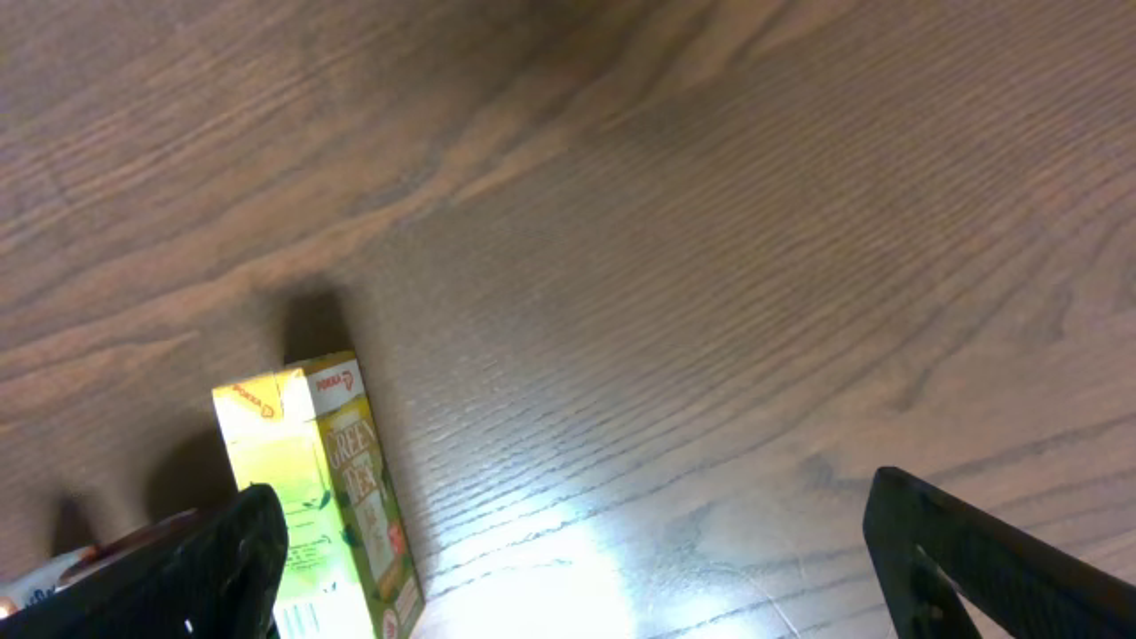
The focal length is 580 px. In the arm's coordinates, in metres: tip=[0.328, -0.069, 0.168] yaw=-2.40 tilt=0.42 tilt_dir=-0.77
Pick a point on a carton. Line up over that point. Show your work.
Carton: pixel (293, 414)
Spot straight below the gripper: (573, 387)
Offset right in the picture: about -0.107 m
Offset up in the picture: about -0.005 m
Picture right, in the arm's axes = (cos(yaw), sin(yaw)) = (cos(-2.40), sin(-2.40)) = (-0.737, -0.675)
Picture up, in the arm's axes = (-sin(yaw), cos(yaw)) = (0.675, -0.737)
Move = offset right * picture right + offset up * picture up = -0.107 * (-0.737, -0.675) + (-0.005) * (0.675, -0.737) = (0.075, 0.076) m
New position = tip + move = (0.328, -0.069) + (0.075, 0.076) = (0.403, 0.007) m
Distance to move = sqrt(0.075^2 + 0.076^2) = 0.107 m
Lined up before moving (within 0.02 m)? 0.107 >= 0.02, so no
